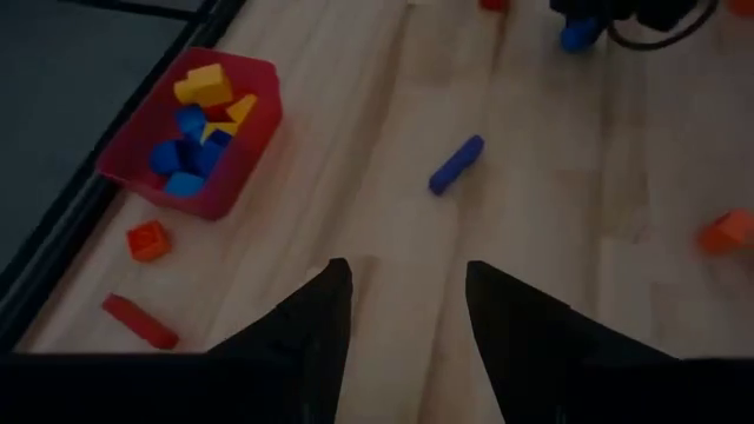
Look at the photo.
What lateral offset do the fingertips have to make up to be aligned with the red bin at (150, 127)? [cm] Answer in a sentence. Laterally, the red bin at (150, 127) lies away from the gripper tips by 26.8 centimetres to the left.
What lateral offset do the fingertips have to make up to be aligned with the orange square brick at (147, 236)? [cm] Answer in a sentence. Laterally, the orange square brick at (147, 236) lies away from the gripper tips by 25.1 centimetres to the left.
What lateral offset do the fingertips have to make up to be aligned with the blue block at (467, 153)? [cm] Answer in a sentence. Laterally, the blue block at (467, 153) lies away from the gripper tips by 8.3 centimetres to the right.
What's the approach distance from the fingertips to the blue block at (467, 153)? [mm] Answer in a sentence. The axial distance from the jaws to the blue block at (467, 153) is 311 millimetres.
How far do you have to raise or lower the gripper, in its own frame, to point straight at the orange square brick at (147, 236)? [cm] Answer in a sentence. The TCP, moving up or down in the tool frame to center on the orange square brick at (147, 236), needs to go 9.8 centimetres down.
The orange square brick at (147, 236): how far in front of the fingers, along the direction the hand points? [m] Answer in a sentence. Projected onto the approach axis, the distance from the fingertips to the orange square brick at (147, 236) comes to 0.263 metres.
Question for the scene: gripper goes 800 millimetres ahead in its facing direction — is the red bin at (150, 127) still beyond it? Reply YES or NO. NO
